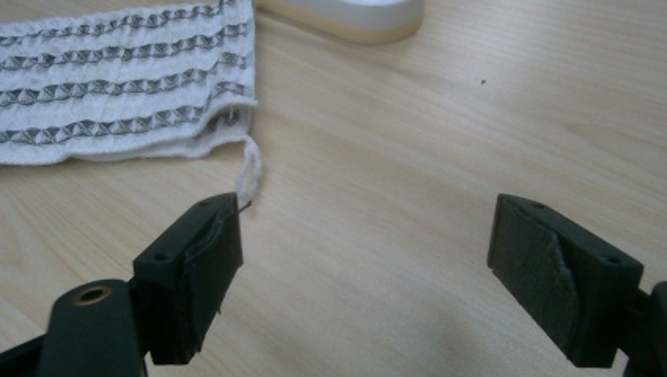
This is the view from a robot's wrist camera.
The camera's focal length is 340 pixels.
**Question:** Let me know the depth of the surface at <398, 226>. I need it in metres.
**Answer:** about 0.142 m

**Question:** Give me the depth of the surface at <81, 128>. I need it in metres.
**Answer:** about 0.179 m

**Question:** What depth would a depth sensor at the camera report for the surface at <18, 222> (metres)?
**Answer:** about 0.160 m

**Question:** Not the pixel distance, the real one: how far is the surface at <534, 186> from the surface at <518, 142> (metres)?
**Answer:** about 0.025 m

